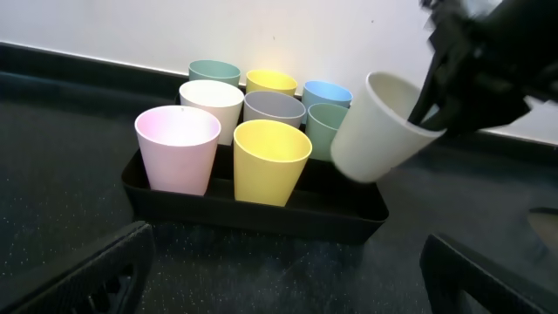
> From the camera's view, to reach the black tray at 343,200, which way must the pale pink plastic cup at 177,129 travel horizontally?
Right.
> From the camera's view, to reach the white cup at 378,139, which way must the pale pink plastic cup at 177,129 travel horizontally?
Right.
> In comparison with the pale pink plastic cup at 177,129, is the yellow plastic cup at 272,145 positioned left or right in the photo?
Right.
